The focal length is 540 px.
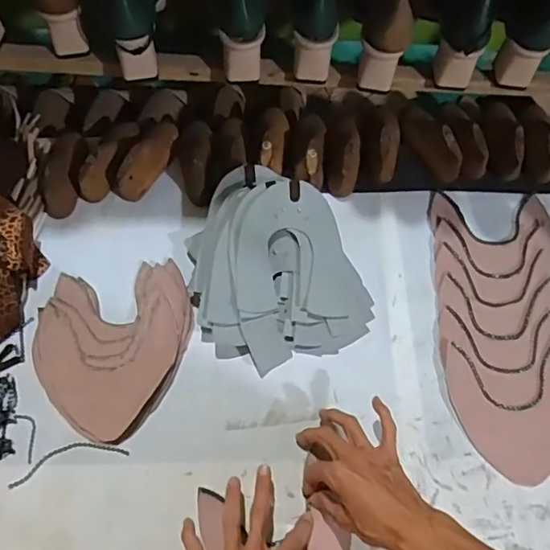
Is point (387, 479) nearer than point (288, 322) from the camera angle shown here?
Yes

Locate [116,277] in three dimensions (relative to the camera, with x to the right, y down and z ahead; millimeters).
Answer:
(-208, 4, 705)

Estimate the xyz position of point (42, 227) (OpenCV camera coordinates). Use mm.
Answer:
(-320, -65, 739)

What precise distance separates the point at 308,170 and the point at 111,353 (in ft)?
1.142

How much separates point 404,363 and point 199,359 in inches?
10.10

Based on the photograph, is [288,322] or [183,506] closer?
[183,506]

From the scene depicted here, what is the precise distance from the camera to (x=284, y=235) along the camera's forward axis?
65.9cm

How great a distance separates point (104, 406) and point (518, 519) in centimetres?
48.7

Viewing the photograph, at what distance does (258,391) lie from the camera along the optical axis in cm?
65.4

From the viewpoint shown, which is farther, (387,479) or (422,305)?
(422,305)

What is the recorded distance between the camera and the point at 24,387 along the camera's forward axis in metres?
0.646

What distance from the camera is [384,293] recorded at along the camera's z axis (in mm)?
710

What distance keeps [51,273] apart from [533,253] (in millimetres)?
648

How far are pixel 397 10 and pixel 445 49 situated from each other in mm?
100

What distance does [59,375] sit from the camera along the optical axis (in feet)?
2.121

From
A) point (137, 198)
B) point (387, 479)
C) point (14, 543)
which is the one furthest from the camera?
point (137, 198)

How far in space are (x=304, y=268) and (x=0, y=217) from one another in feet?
1.239

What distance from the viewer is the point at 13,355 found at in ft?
2.187

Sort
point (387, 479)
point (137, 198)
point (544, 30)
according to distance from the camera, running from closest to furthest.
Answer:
1. point (387, 479)
2. point (544, 30)
3. point (137, 198)

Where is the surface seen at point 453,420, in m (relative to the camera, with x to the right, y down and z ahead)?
(0.214, 0.175, 0.644)

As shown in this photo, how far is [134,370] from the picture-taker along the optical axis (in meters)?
0.645

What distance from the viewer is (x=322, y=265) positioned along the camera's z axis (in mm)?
666

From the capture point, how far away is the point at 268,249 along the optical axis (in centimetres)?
65.8
